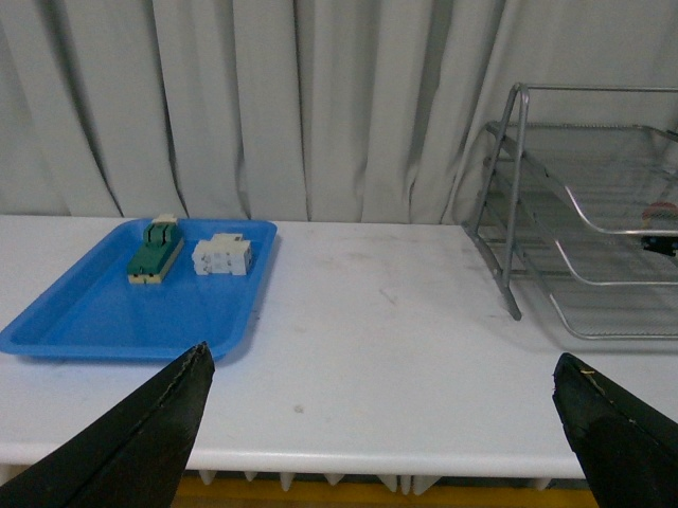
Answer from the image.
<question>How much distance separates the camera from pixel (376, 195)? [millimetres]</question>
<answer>719</answer>
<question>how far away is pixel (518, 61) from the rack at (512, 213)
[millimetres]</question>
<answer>241</answer>
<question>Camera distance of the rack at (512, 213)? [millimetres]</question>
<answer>526</answer>
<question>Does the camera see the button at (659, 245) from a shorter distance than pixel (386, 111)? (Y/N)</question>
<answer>Y</answer>
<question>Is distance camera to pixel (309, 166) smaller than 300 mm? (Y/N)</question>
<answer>N</answer>
